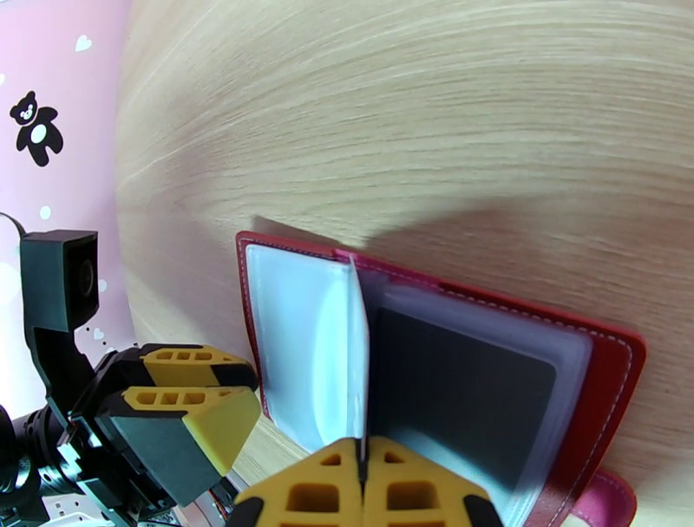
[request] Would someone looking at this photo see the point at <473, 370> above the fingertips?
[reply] yes
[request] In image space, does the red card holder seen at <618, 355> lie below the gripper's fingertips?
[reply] no
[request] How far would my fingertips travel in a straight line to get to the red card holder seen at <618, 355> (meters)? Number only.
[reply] 0.068
